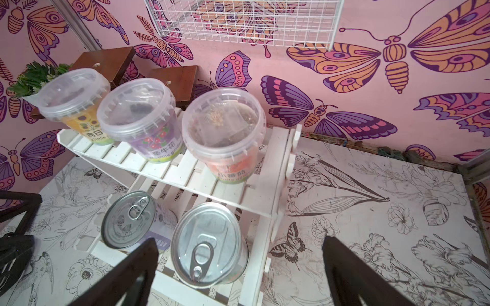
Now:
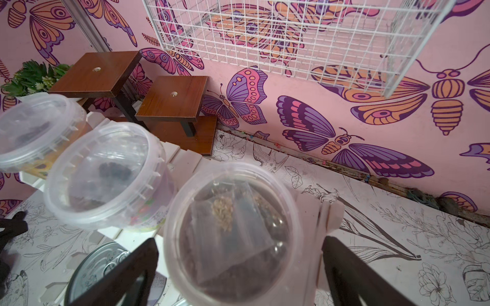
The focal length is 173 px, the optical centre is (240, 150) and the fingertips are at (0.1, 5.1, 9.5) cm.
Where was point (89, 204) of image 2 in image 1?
[127, 122]
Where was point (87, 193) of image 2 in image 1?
[124, 119]
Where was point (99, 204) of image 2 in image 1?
[135, 121]
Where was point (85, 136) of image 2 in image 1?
[115, 91]
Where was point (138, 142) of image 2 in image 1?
[155, 90]
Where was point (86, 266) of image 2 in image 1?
[114, 210]
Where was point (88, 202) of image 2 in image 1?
[126, 121]
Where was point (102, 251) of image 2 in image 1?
[125, 199]
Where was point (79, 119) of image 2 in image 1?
[105, 84]
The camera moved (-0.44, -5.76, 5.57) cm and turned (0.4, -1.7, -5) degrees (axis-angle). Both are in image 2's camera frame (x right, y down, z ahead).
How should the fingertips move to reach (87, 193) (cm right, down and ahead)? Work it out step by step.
In image 1: (124, 119)
Lens distortion: small
With the camera's turn undone = (124, 119) rotated by (-0.4, 1.7, 5) degrees = (134, 111)
Parallax in y = 111 - 193 = -82 px
Pixels from centre = 111 - 150 = -39 px
Depth = (focal length * move down - pixels from centre * move ahead) / parallax = (173 * (-5.76) - (-39) * 5.57) / (-82) = (-996.48 - (-217.23)) / (-82) = -779.25 / (-82) = 9.5 cm
Right of the camera ≈ -8.4 cm
Down from the camera ≈ 2.2 cm
From the fingertips = (right, down, depth) - fingertips = (-8.4, 2.2, 9.5) - (0.1, 5.1, 9.5) = (-8.5, -2.9, 0.0) cm
If I closed now, would that point be between the fingertips? no
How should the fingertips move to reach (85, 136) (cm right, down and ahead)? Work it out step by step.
In image 1: (115, 91)
Lens distortion: small, but non-square pixels can throw off triangulation
Depth ≈ 12.2 cm
Right of the camera = (x - centre x) * depth / focal length = (85 - 240) * 12.2 / 173 = -10.9 cm
Down from the camera = (y - centre y) * depth / focal length = (136 - 150) * 12.2 / 173 = -1.0 cm
From the fingertips = (right, down, depth) - fingertips = (-10.9, -1.0, 12.2) - (0.1, 5.1, 9.5) = (-11.0, -6.1, 2.7) cm
If I closed now, would that point be between the fingertips? no
